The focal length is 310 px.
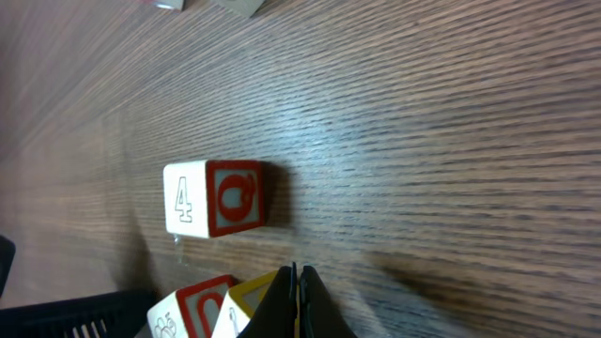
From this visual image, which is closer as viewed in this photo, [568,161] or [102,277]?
[568,161]

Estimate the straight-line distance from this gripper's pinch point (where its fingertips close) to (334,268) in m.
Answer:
0.023

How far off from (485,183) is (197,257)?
144 mm

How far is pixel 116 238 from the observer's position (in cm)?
23.5

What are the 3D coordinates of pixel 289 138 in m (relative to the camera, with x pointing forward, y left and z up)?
(0.126, 0.003, 0.012)

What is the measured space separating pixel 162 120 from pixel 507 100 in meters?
0.177

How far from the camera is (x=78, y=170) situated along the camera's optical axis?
0.937 feet

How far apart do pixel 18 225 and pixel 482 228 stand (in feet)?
1.967

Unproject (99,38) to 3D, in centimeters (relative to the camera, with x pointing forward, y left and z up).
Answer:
(25.0, 16.4, 10.7)

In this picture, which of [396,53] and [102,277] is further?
[102,277]

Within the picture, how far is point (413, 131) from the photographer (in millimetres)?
95

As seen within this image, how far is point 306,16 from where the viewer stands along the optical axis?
0.119 m

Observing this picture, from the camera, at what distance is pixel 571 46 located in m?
0.072

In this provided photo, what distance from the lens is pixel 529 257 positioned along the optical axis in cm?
7.8

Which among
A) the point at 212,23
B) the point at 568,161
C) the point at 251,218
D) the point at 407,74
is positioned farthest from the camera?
the point at 212,23

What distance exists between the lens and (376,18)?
0.334 ft

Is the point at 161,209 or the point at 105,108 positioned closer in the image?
the point at 161,209

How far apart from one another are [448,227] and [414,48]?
2.19 inches

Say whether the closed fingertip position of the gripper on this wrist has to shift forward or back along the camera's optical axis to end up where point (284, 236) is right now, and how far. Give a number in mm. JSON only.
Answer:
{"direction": "forward", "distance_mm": 34}

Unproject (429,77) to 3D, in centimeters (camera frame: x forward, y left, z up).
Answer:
(9.2, -4.0, 2.7)

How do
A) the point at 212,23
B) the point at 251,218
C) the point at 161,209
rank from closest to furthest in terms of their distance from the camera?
1. the point at 251,218
2. the point at 212,23
3. the point at 161,209

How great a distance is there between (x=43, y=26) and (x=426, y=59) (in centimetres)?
44.2

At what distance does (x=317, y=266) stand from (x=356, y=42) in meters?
0.084

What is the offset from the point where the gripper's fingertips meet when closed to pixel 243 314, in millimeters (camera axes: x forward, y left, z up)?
(10, 19, -16)

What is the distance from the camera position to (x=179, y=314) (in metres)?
0.125

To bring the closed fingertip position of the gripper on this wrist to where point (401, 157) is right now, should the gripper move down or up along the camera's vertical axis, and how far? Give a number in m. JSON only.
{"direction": "up", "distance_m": 0.038}

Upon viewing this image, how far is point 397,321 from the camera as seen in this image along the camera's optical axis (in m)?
0.099
